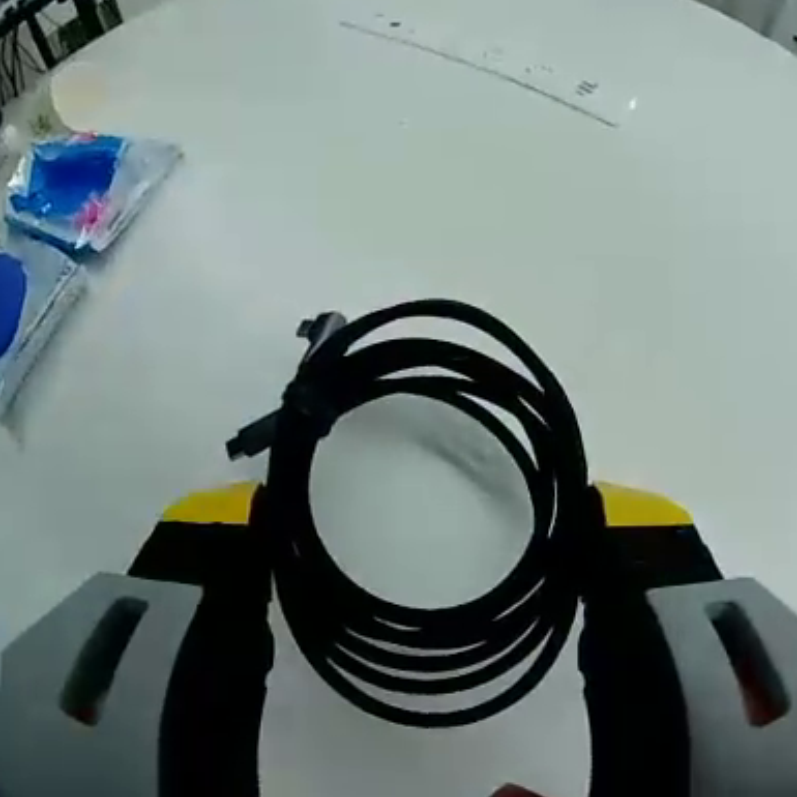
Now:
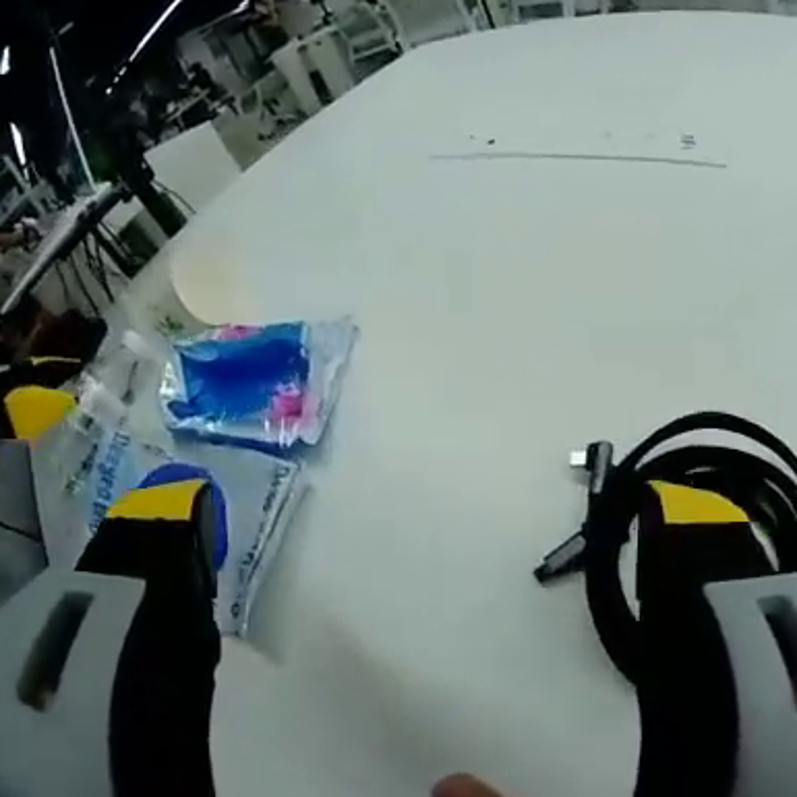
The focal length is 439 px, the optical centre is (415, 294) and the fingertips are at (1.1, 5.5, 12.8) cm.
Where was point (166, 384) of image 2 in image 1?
[15, 177]
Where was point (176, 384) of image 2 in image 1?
[22, 178]
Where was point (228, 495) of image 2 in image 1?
[29, 287]
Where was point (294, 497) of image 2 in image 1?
[67, 296]
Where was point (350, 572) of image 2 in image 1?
[90, 374]
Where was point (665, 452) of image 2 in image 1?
[382, 346]
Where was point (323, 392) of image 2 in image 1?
[124, 207]
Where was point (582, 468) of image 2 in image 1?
[309, 339]
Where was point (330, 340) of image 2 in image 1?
[146, 160]
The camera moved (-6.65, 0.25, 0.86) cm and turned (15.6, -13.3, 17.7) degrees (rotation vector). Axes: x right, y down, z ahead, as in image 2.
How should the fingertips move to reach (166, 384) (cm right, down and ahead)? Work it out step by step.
Match in image 1: (15, 177)
Lens distortion: too large to triangulate
Estimated depth: about 27.7 cm
Right of the camera: about -18.1 cm
Down from the camera: about 6.5 cm
Offset = (right, down, depth) - fingertips = (-18.1, 6.5, 27.7) - (1.1, 5.5, 12.8) = (-19.2, 1.0, 14.9) cm
Between the fingers? no
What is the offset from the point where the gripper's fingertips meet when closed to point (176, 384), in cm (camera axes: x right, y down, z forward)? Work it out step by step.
Match in image 1: (22, 178)
Lens distortion: too large to triangulate
Estimated depth: about 27.8 cm
Right of the camera: about -17.2 cm
Down from the camera: about 6.4 cm
Offset = (right, down, depth) - fingertips = (-17.2, 6.4, 27.8) - (1.1, 5.5, 12.8) = (-18.3, 0.9, 15.0) cm
Between the fingers? no
